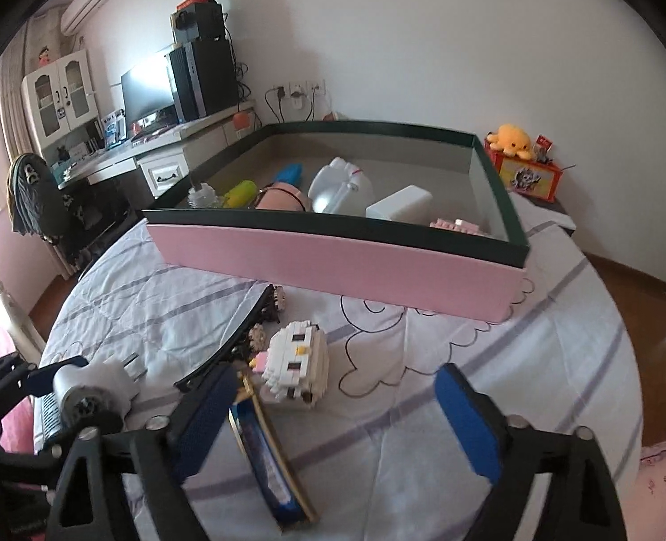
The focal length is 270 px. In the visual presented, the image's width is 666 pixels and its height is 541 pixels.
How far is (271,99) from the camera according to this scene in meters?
1.119

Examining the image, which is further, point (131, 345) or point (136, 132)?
point (136, 132)

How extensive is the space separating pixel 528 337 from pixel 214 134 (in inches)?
46.13

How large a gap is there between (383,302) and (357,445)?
0.287ft

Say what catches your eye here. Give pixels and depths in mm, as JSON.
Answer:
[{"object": "orange plush", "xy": [514, 142], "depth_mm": 799}, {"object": "long blue box", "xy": [268, 459], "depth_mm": 90}, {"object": "black hair clip", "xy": [233, 339], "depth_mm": 146}, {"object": "pink box", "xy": [340, 264], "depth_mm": 158}, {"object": "white block-built toy", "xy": [297, 366], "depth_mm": 114}]

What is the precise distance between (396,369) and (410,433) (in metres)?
0.035

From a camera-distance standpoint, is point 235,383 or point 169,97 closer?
point 235,383

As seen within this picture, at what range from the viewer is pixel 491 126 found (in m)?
0.940

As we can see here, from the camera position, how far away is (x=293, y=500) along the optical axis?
0.077 m

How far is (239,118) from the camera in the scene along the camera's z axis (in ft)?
3.102

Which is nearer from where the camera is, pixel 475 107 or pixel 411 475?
pixel 411 475

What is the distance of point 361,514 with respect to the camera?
0.080 meters

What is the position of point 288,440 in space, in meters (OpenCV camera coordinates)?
(-0.022, 0.079, 0.110)

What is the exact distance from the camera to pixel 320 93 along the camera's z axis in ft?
3.479

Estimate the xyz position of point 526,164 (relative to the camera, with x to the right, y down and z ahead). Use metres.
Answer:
(0.752, -0.432, 0.822)

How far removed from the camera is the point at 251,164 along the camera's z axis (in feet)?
1.038

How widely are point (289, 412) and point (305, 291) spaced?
0.266 feet

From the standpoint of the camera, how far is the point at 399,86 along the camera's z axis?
956 mm
